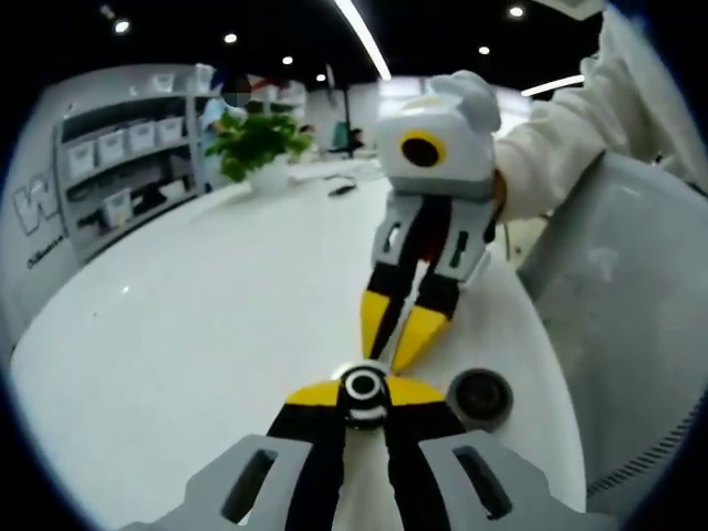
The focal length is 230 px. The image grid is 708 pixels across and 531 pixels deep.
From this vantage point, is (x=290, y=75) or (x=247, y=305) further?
(x=290, y=75)

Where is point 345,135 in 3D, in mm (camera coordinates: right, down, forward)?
(-119, -1170, 1785)

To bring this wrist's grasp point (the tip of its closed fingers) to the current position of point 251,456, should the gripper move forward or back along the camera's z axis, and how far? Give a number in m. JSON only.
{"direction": "back", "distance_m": 0.071}

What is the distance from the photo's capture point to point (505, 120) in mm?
3495

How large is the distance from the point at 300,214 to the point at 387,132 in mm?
379

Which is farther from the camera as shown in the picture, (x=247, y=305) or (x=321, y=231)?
(x=321, y=231)

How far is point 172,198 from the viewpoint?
5.600 feet

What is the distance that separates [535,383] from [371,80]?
5579 millimetres

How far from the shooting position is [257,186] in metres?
0.694

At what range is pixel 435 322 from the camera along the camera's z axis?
13.1 cm

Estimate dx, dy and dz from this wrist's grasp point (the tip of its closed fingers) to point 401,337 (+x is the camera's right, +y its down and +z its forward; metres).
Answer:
(0.022, -0.018, 0.022)

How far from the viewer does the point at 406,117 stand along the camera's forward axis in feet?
0.367

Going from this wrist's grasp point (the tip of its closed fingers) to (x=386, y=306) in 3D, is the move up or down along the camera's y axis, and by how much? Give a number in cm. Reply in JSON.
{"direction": "up", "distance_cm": 3.6}

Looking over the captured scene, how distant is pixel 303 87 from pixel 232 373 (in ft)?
17.194

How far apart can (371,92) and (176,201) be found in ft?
14.375

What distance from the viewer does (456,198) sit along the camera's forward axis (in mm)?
150

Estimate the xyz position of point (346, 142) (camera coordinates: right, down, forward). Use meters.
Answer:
(-0.109, -1.114, 1.812)

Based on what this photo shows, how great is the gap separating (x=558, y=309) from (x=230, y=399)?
0.304 meters

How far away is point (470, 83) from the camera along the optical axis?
0.096 m

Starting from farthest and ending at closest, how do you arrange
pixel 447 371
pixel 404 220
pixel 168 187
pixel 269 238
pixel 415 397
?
1. pixel 168 187
2. pixel 269 238
3. pixel 404 220
4. pixel 447 371
5. pixel 415 397

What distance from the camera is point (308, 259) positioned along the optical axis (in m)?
0.297

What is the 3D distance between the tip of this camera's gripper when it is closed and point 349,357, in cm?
4.8

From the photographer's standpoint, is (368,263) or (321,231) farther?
(321,231)

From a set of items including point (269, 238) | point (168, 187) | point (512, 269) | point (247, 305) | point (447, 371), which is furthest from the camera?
point (168, 187)

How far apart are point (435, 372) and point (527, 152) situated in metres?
0.222

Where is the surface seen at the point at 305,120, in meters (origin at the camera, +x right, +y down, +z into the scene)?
(-1.154, -3.264, 4.227)

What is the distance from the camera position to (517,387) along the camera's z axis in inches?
4.81
